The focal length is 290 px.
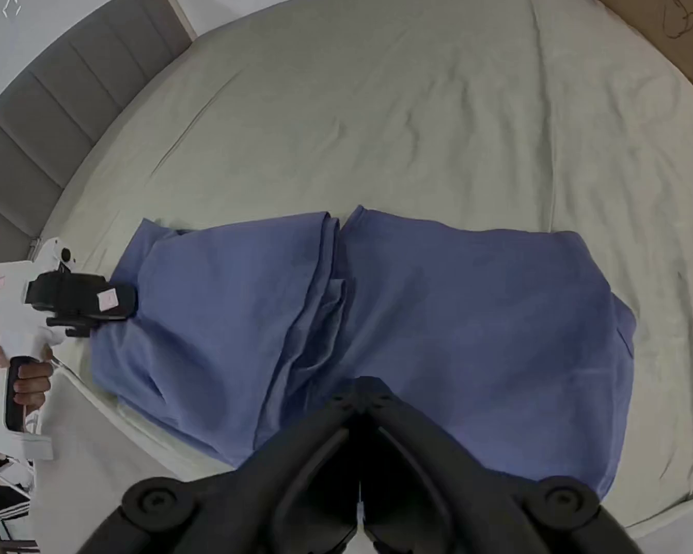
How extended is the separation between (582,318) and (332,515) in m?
0.175

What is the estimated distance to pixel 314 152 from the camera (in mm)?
268

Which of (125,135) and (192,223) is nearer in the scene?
(192,223)

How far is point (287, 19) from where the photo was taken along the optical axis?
53.9cm

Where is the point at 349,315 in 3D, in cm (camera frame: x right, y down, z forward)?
(0.2, 2.4, 18.2)

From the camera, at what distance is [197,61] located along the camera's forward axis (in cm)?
57.6

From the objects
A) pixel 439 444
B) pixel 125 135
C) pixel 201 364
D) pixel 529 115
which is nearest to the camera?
pixel 439 444

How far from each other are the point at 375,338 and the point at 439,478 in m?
0.121

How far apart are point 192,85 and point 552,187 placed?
66.4cm

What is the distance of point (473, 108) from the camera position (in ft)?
0.798

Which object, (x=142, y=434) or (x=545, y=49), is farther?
(x=545, y=49)

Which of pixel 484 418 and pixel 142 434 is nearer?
pixel 484 418

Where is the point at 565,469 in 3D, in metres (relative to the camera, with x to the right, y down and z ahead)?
(0.127, 0.117, 0.116)

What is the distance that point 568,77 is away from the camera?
237mm

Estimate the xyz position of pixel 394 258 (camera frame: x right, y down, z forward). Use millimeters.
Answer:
(32, -12, 193)

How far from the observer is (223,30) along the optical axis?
2.323 feet

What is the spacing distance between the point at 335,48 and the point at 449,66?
0.199 meters

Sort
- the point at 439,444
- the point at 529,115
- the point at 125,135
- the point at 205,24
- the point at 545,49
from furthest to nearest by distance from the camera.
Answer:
the point at 205,24
the point at 125,135
the point at 545,49
the point at 529,115
the point at 439,444

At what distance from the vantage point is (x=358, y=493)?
0.085 m

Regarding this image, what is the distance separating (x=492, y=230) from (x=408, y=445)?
0.550 feet

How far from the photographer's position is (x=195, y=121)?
1.249 ft

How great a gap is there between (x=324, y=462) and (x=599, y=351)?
0.573 feet

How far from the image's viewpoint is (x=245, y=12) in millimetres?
761
